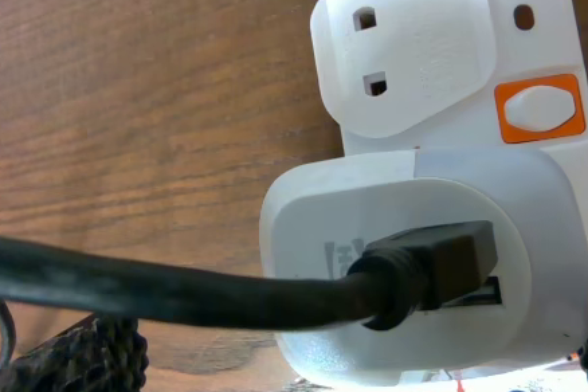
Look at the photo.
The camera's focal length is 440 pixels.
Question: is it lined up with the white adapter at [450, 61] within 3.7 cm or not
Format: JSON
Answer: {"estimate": false}

